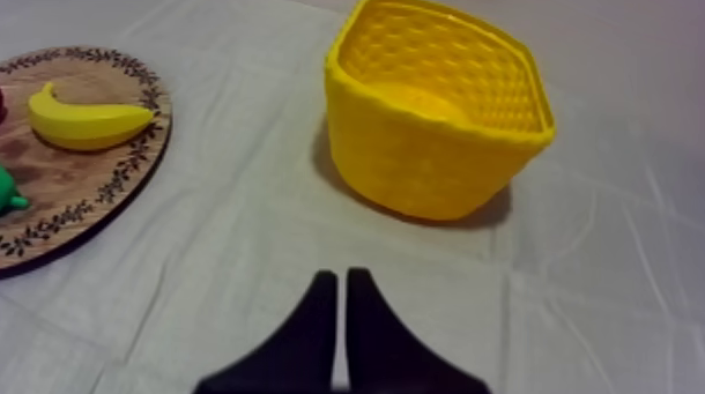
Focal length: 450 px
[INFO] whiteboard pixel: Whiteboard not visible
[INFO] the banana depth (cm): 31.1
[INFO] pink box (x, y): Not in the image
